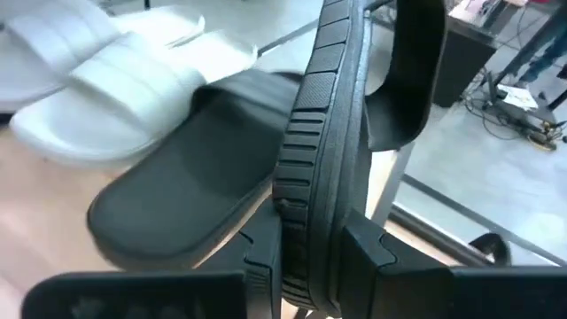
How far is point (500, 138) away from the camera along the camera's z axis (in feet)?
7.596

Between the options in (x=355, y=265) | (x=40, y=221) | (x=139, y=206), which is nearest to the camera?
(x=355, y=265)

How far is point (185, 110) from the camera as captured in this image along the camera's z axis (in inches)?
10.01

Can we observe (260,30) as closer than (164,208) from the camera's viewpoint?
No

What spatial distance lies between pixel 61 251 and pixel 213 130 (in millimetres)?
248

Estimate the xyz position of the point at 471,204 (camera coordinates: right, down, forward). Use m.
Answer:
(1.145, 0.278, 1.729)

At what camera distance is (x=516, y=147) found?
2.266 meters

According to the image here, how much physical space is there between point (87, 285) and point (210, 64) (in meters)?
0.301

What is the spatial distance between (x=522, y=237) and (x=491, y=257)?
5.292 ft

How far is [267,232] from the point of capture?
0.248 feet

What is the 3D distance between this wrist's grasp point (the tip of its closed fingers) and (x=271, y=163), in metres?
0.126

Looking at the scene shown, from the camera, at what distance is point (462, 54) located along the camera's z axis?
2132 mm

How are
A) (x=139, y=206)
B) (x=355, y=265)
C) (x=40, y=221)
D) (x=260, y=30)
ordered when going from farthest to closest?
(x=260, y=30) > (x=40, y=221) > (x=139, y=206) > (x=355, y=265)

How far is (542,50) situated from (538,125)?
29.34 inches

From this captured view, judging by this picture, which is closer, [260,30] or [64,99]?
[64,99]

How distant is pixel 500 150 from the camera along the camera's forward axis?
2.195m

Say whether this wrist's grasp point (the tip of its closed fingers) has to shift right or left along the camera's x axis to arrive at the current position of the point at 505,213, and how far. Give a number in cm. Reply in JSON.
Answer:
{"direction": "right", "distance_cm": 134.4}

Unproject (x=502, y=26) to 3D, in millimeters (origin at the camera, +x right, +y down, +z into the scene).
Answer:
(1717, -1026, 2224)

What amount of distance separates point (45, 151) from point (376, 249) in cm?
25.2

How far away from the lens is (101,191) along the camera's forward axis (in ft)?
0.629

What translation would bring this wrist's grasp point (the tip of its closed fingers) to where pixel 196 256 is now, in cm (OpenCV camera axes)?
(-6.4, 4.2, 7.0)

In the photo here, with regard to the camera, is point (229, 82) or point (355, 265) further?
point (229, 82)

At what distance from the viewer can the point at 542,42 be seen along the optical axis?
245.8 centimetres

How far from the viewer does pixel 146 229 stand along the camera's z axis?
179 mm

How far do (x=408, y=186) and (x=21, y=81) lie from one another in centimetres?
179.2

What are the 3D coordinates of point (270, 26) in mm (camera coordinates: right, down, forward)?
(-110, -1272, 2777)

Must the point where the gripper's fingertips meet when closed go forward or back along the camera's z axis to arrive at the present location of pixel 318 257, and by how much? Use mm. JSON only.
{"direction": "back", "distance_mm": 27}
